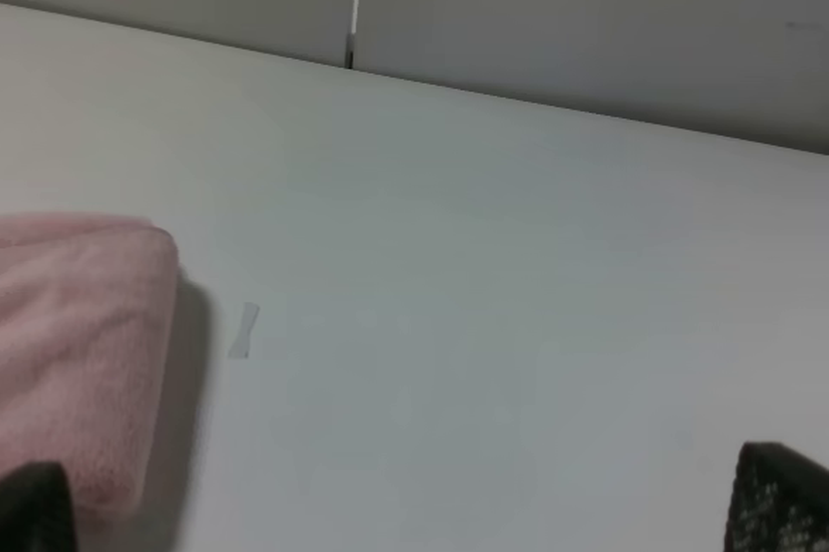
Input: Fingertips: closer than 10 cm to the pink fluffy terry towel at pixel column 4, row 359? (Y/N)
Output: N
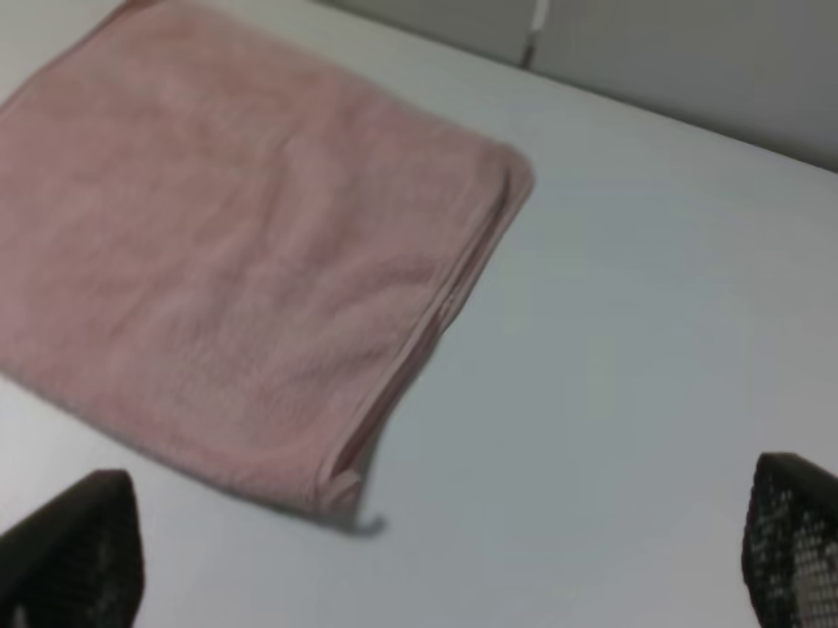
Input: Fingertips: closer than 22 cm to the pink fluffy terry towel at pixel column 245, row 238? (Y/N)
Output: N
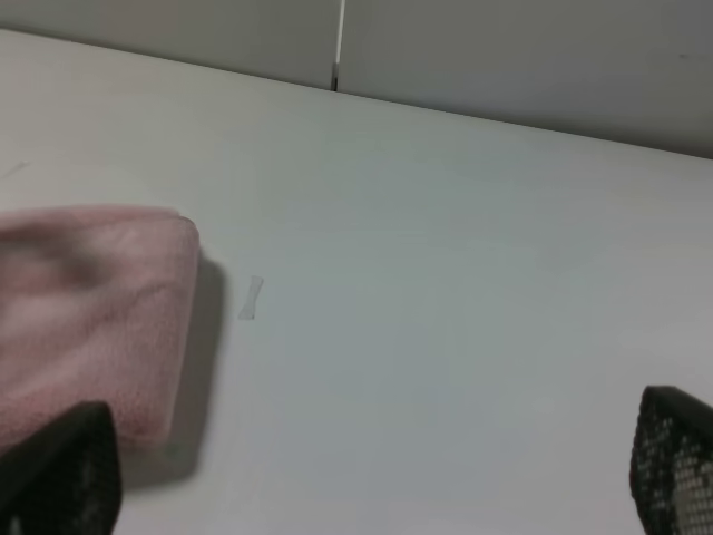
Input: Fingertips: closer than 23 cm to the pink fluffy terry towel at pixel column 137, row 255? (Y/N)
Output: N
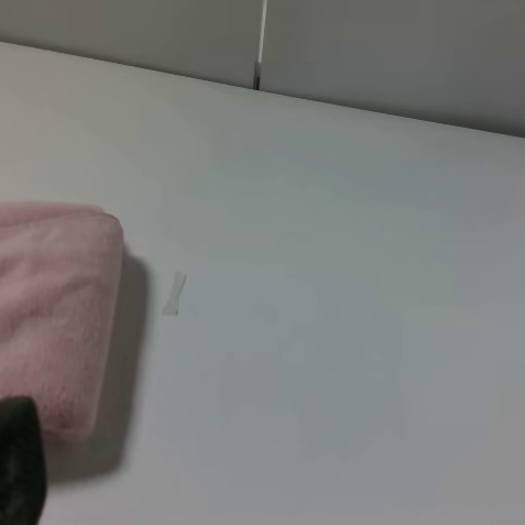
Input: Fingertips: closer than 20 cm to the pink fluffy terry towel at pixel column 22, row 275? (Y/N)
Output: N
